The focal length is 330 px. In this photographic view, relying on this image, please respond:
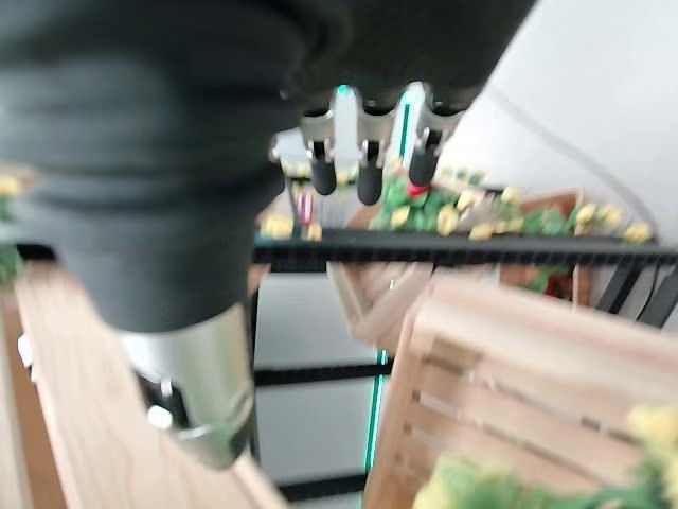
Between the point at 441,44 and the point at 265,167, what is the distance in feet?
0.162

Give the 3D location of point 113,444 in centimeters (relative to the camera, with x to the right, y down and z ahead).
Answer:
(-9.9, 8.2, 16.0)

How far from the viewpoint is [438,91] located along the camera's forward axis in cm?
10.0

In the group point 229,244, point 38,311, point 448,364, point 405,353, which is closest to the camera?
point 229,244

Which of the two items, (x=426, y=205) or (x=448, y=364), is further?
(x=426, y=205)

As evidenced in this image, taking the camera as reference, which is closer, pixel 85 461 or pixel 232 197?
pixel 232 197

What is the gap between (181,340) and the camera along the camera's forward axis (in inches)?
2.87

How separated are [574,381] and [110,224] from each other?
30.3cm

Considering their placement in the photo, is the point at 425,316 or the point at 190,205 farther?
the point at 425,316

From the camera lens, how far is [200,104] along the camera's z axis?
0.049 metres

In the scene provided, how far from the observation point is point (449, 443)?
418 millimetres

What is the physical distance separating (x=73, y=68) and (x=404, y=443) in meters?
0.451

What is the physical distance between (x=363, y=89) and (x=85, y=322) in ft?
0.829

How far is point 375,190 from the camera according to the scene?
7.63 inches

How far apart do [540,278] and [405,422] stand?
0.646 meters

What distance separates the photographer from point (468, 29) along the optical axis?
0.072 meters

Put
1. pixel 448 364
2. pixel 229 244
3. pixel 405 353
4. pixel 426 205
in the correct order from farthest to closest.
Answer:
pixel 426 205 > pixel 448 364 > pixel 405 353 > pixel 229 244

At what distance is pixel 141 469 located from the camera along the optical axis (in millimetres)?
151

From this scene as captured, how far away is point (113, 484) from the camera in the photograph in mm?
143

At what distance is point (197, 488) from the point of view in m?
0.147

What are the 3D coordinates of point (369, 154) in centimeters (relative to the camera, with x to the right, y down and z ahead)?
(2.4, -6.1, 17.3)

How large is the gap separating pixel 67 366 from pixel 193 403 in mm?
171

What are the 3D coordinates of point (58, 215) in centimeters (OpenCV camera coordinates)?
(-4.4, -0.9, 5.6)
